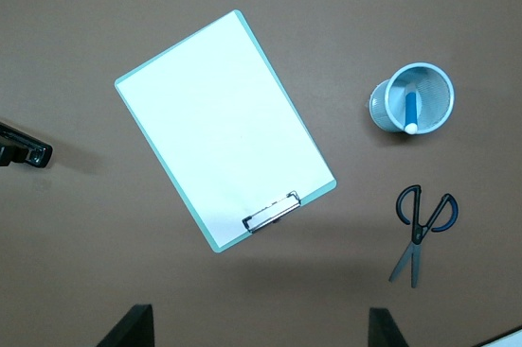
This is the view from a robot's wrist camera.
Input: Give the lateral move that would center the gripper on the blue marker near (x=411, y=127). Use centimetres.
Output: 16.5 centimetres right
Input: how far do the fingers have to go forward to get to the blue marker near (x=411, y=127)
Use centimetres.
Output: 29.7 centimetres
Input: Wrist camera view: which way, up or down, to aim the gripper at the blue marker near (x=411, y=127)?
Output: up
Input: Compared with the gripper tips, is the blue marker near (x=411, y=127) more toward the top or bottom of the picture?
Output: top
